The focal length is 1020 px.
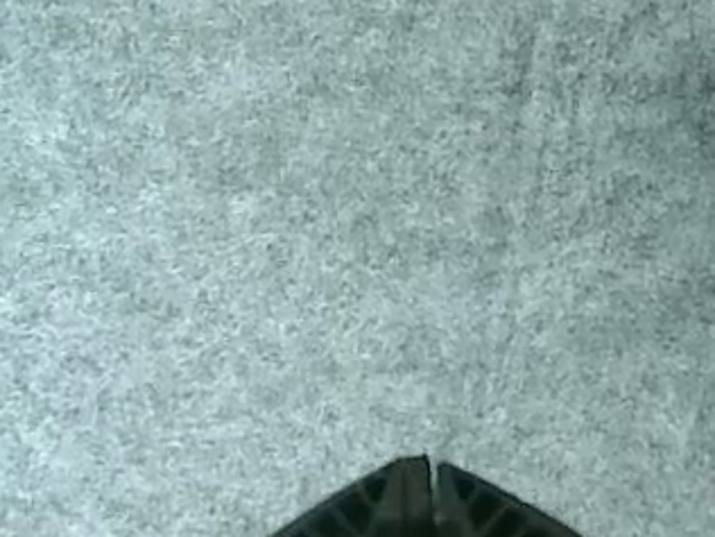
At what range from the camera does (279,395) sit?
0.25m

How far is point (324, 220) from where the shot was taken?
24.2 centimetres

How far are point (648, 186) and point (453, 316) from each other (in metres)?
0.05

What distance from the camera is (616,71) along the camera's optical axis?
22.3cm

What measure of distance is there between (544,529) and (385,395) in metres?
0.13

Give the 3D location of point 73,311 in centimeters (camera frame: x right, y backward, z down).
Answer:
(-6.8, -25.9, 1.1)

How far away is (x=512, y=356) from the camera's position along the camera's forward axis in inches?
9.20

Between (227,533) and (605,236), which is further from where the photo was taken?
(227,533)

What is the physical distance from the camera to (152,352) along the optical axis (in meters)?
0.26

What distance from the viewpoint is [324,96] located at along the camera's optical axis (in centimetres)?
23.9

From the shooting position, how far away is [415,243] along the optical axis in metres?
0.24

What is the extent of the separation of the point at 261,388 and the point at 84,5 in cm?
9.8

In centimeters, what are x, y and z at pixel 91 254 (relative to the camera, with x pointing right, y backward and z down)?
(-6.3, -25.7, -0.3)

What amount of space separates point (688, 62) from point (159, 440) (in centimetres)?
15.4

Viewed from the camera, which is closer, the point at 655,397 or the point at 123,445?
the point at 655,397

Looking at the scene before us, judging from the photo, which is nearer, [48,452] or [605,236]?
[605,236]

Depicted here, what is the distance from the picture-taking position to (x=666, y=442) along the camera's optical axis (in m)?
0.23

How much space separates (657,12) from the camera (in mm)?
220

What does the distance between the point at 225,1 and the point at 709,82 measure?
0.366 ft

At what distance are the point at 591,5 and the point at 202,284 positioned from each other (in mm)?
111

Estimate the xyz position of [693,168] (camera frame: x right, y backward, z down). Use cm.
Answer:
(7.4, -22.1, -2.2)
